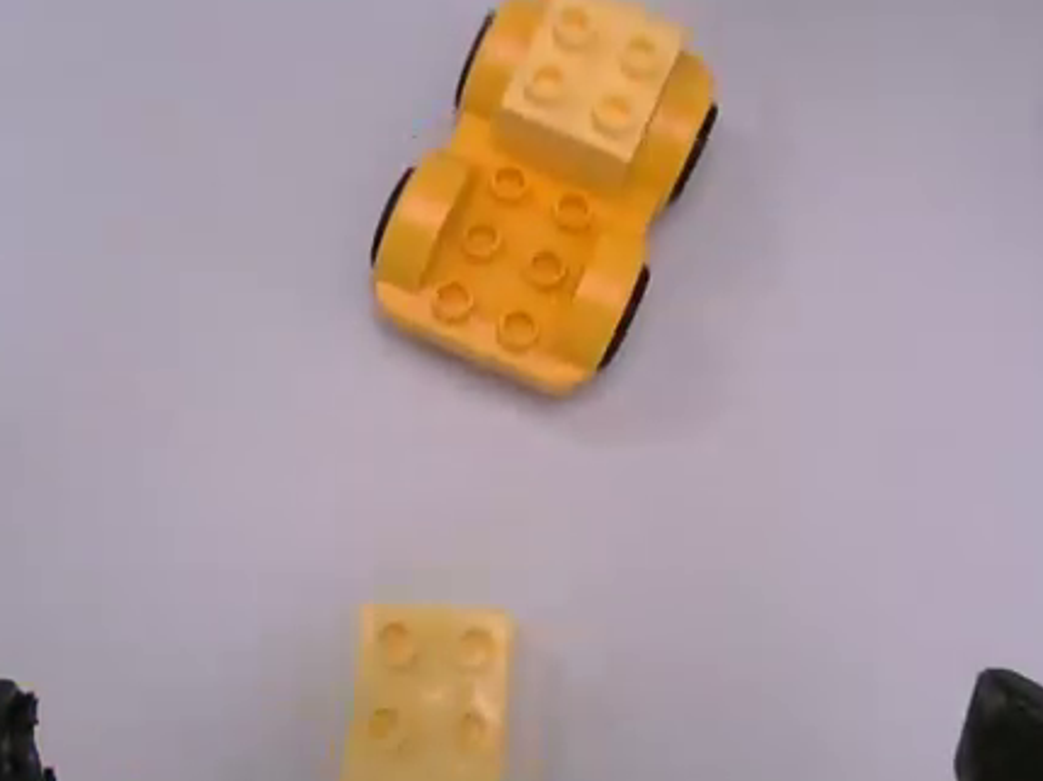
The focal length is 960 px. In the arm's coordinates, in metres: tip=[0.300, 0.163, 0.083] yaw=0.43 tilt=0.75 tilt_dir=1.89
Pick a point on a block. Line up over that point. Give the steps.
Block: at (432, 663)
Going straight down, the gripper lands at: (449, 699)
Offset right in the image ≈ -0.003 m
Offset up in the image ≈ 0.007 m
Image right, in the arm's axes = (cos(yaw), sin(yaw)) = (cos(0.43), sin(0.43)) = (0.909, 0.417)
Image up, in the arm's axes = (-sin(yaw), cos(yaw)) = (-0.417, 0.909)
Move = offset right · image right + offset up · image up = -0.003 · (0.909, 0.417) + 0.007 · (-0.417, 0.909) = (-0.006, 0.005) m
Goal = tip + move = (0.300, 0.163) + (-0.006, 0.005) = (0.294, 0.168) m
Distance to move = √((-0.006)² + 0.005²) = 0.008 m
Lined up already (within 0.02 m)? 0.008 < 0.02, so yes
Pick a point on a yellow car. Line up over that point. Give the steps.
Yellow car: at (508, 248)
Going straight down, the gripper lands at: (449, 699)
Offset right in the image ≈ 0.013 m
Offset up in the image ≈ 0.098 m
Image right, in the arm's axes = (cos(yaw), sin(yaw)) = (cos(0.43), sin(0.43)) = (0.909, 0.417)
Image up, in the arm's axes = (-sin(yaw), cos(yaw)) = (-0.417, 0.909)
Move = offset right · image right + offset up · image up = 0.013 · (0.909, 0.417) + 0.098 · (-0.417, 0.909) = (-0.029, 0.095) m
Goal = tip + move = (0.300, 0.163) + (-0.029, 0.095) = (0.271, 0.258) m
Distance to move = √((-0.029)² + 0.095²) = 0.099 m
Lined up already (within 0.02 m)? 0.099 ≥ 0.02, so no
